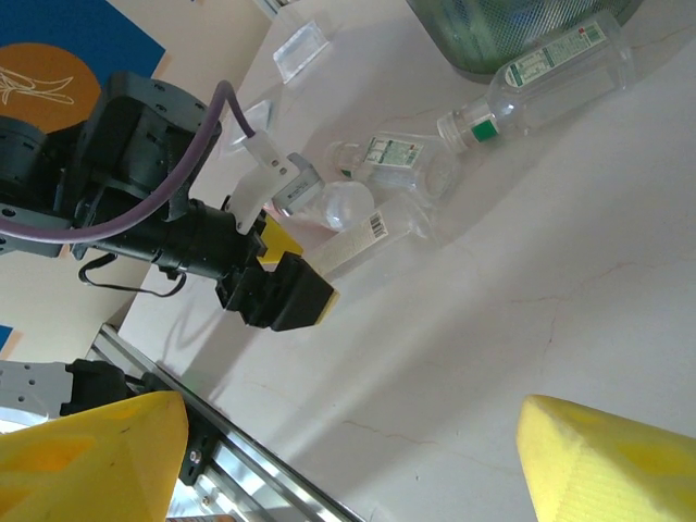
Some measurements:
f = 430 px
- the point at 16,265 camera range (cm): 65.9
- the point at 408,491 observed depth (cm): 34.7
- estimated 3D distance, the point at 288,315 to the point at 563,81 (cm): 30.0
- the point at 563,81 vs the point at 173,310 nearer camera: point at 563,81
- viewer distance to the point at 348,479 (cm): 38.0
- distance camera to the point at 534,91 (cm): 36.4
- the point at 288,315 camera distance (cm): 33.6
